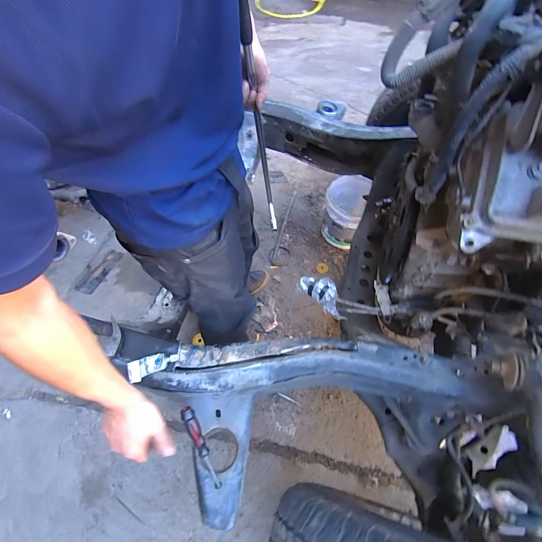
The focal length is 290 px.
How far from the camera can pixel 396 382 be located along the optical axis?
1.871ft

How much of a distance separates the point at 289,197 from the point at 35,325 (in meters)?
1.516

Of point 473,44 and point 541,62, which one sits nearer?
point 541,62

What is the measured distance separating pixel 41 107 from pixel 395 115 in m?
1.317

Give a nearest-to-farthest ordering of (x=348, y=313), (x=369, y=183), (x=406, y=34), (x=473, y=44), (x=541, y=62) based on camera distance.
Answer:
(x=541, y=62)
(x=473, y=44)
(x=406, y=34)
(x=348, y=313)
(x=369, y=183)

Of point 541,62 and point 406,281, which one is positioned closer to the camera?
point 541,62

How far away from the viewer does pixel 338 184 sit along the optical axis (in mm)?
1489

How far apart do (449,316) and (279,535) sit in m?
0.652

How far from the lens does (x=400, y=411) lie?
71.3 cm

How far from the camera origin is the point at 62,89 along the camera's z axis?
0.179 metres

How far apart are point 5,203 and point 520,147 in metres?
0.504

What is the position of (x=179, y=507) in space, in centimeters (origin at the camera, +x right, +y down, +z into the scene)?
(-30.2, 77.8, 96.3)

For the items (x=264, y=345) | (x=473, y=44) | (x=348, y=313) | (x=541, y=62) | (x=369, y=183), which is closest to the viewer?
(x=541, y=62)

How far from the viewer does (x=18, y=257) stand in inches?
8.29

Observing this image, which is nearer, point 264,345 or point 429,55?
point 429,55

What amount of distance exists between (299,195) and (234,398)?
50.95 inches

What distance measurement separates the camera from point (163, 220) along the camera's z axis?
0.417 metres

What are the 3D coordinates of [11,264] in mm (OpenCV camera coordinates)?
(-185, -4, 209)

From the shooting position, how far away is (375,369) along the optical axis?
590 millimetres

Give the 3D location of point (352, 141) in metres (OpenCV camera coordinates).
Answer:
(0.296, -0.469, 1.064)

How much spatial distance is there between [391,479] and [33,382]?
1.418m

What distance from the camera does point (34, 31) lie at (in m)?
0.154

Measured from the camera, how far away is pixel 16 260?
0.211 m
